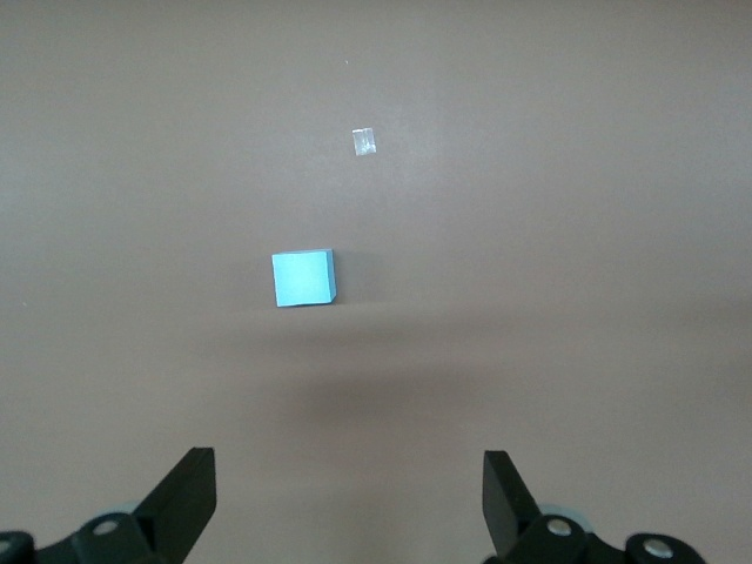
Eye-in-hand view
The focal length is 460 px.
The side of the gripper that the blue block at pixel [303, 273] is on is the left.
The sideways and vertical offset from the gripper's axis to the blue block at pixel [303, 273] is 81 mm left and 45 mm up.
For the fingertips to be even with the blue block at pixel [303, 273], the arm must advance 385 mm.
